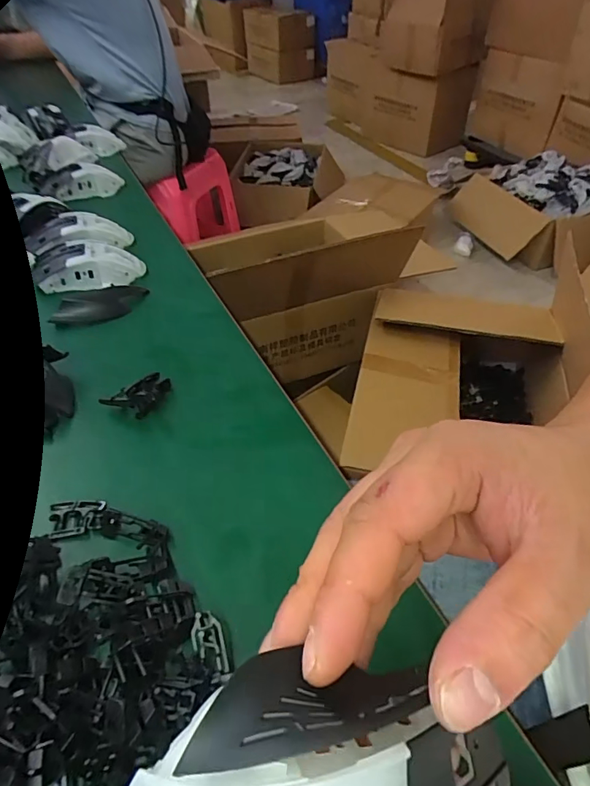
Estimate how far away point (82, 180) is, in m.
0.649
